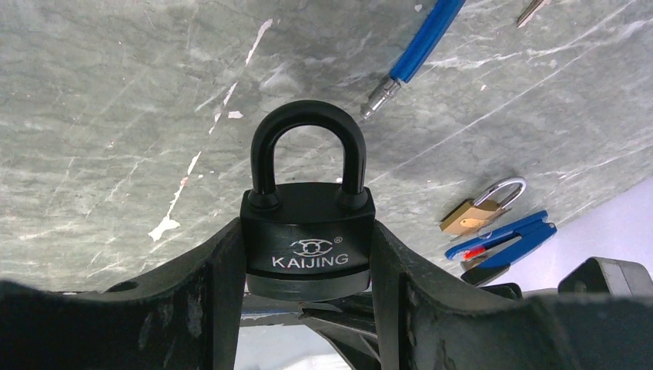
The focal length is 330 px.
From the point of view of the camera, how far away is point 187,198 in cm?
25.4

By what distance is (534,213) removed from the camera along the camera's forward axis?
475mm

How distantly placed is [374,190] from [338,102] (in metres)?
0.119

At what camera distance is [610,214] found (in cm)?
55.3

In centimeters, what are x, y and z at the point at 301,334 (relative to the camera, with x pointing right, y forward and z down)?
(-4.7, 64.3, 28.5)

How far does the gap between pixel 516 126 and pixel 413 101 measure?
0.399 feet

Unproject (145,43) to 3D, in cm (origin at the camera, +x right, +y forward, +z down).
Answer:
(-8.7, 15.9, -6.9)

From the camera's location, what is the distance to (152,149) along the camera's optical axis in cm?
21.0

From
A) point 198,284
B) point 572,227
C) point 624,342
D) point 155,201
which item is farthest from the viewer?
point 572,227

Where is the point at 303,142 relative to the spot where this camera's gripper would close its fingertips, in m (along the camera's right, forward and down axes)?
(-0.010, 0.091, -0.049)

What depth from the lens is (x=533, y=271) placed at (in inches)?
24.79

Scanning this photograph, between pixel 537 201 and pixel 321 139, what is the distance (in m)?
0.355

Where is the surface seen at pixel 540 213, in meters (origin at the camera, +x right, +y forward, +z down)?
(0.308, 0.473, 0.037)

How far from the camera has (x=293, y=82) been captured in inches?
7.80

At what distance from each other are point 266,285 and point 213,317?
45mm

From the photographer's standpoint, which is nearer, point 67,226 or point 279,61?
point 279,61

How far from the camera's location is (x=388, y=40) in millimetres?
192

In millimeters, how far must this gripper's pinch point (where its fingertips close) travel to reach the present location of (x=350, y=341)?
95

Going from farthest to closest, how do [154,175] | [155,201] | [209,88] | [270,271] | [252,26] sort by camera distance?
1. [155,201]
2. [154,175]
3. [209,88]
4. [252,26]
5. [270,271]

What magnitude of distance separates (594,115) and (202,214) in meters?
0.370

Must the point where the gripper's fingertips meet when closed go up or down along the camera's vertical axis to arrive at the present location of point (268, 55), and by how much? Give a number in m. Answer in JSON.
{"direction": "up", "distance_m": 0.089}

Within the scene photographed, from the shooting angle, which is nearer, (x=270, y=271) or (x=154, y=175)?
(x=270, y=271)

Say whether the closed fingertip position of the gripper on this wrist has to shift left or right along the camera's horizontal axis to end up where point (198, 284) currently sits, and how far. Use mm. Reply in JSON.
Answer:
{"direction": "left", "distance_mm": 26}

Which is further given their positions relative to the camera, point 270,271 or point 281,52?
point 281,52

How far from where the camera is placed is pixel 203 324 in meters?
0.086

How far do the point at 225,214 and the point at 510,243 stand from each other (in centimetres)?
40.6

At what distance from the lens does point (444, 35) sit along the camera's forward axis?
200mm
